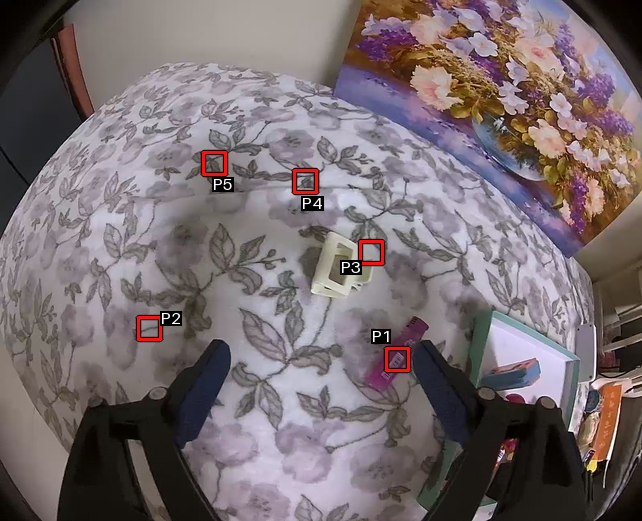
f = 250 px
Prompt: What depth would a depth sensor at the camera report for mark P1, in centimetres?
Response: 21

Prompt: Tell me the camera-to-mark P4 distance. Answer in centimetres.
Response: 27

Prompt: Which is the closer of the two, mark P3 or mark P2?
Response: mark P2

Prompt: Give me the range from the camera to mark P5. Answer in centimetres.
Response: 26

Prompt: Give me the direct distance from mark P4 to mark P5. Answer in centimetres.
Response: 12

